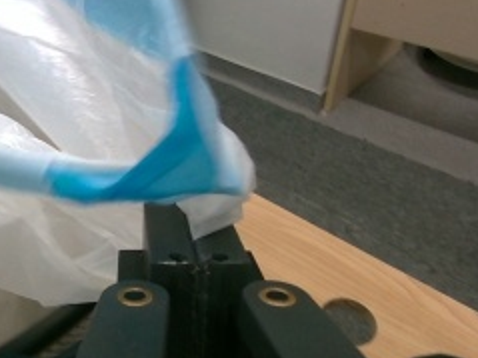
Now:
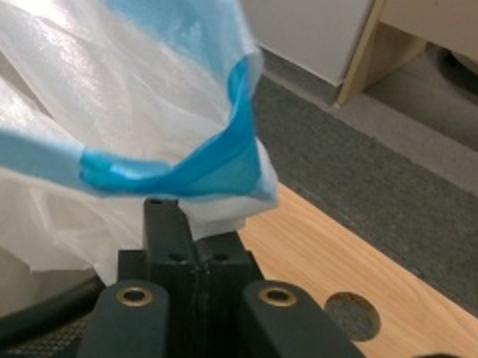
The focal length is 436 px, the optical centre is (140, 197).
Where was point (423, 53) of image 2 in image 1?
[400, 52]
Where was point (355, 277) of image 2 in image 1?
[346, 282]
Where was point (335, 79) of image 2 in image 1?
[317, 87]
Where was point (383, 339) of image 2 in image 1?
[380, 340]
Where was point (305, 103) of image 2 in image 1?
[292, 114]
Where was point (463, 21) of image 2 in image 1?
[431, 17]
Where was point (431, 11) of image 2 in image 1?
[399, 12]
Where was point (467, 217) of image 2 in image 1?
[468, 206]
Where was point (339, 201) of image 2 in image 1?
[338, 206]
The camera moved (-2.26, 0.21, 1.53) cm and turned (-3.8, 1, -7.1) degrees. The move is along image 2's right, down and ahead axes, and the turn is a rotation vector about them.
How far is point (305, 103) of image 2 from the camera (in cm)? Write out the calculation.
Match in image 1: (292, 114)
Lens distortion: small
With the camera's turn undone = (292, 114) rotated by (3.8, -1, 7.1) degrees = (296, 104)
Shift in x = 296 - 305 = -9 px, too small to triangulate
Depth ≈ 157.6 cm
